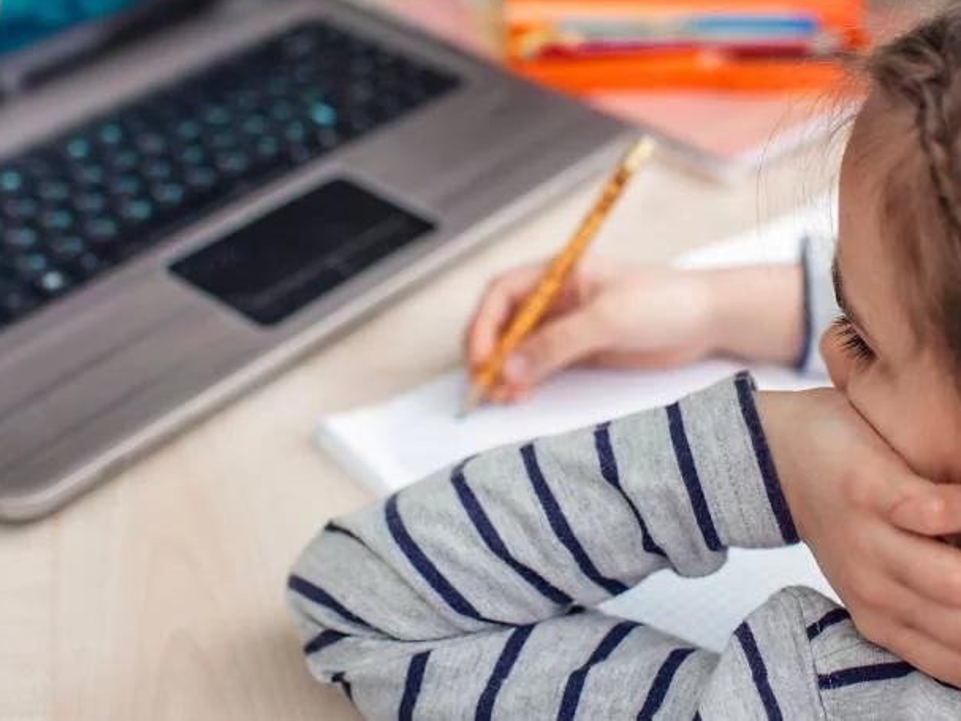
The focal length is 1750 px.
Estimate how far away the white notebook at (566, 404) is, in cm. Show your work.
Opposite edges: (316, 444), (833, 206)
Physical span ≈ 21.3 cm
Span in pixels = √((833 - 316)² + (444 - 206)²) = 569 px
Distance = focal length · physical span / span in pixels = 1750 · 21.3 / 569 = 65.5 cm
